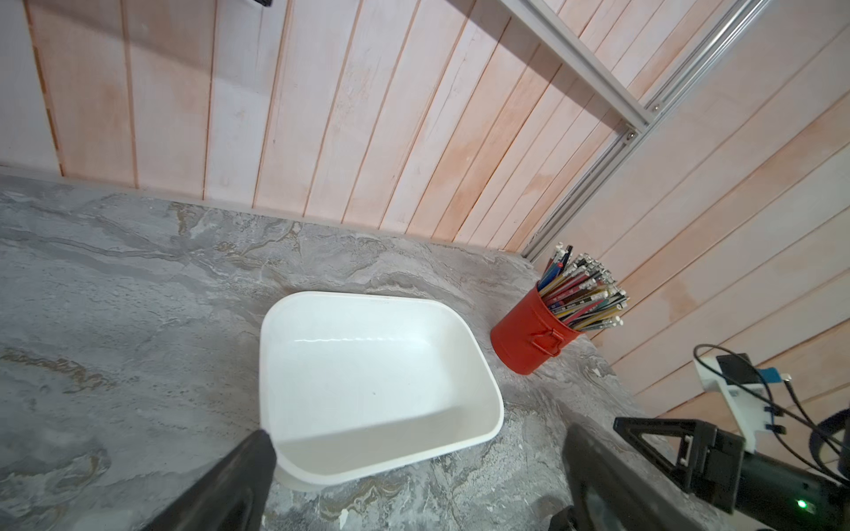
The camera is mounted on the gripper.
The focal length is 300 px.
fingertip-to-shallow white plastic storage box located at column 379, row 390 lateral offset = 42mm to the left
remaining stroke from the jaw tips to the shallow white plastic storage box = 176mm
